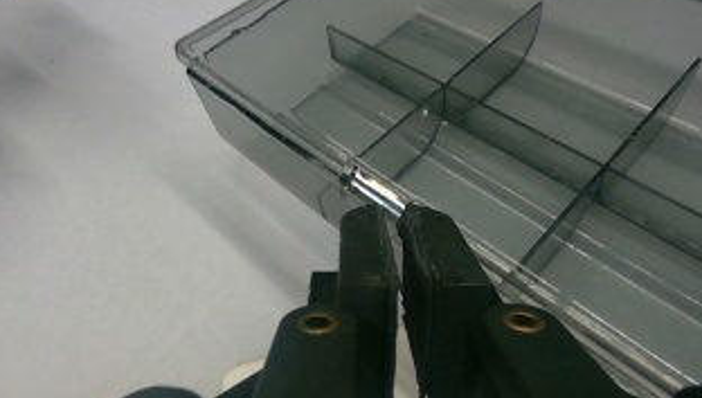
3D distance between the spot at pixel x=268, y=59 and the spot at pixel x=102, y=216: 0.089 m
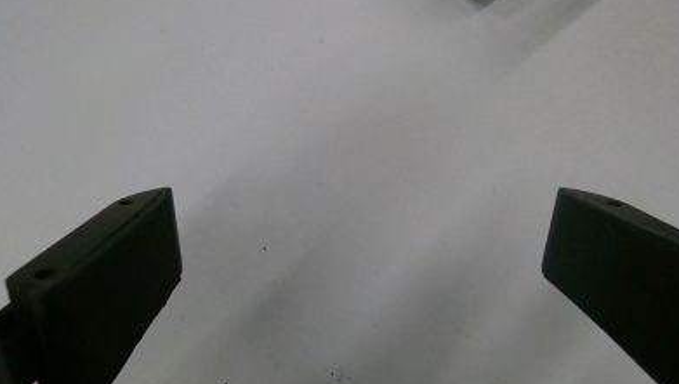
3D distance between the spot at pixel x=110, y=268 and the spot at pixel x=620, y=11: 0.207 m
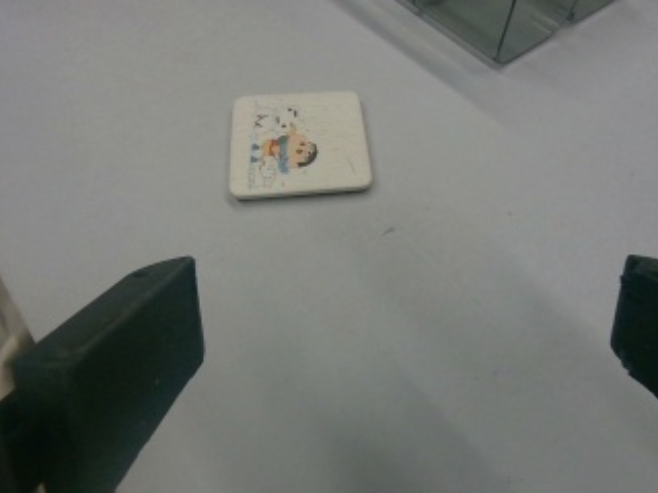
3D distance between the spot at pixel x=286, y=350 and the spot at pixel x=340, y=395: 0.024 m
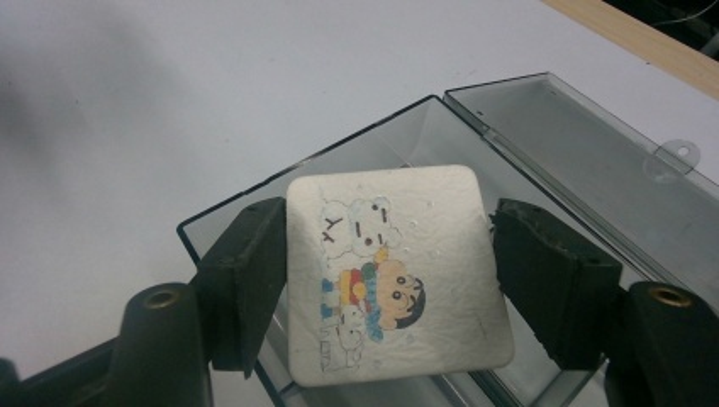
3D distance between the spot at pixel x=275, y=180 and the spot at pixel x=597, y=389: 0.147 m
